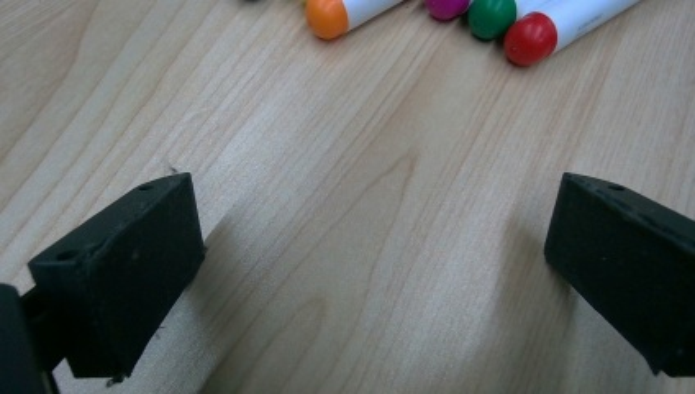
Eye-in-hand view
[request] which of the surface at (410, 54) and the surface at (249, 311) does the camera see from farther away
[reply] surface at (410, 54)
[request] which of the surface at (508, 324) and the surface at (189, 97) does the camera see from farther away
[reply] surface at (189, 97)
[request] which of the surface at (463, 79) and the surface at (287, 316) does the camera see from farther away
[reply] surface at (463, 79)
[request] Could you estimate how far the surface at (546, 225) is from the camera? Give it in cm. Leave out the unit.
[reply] 9.8
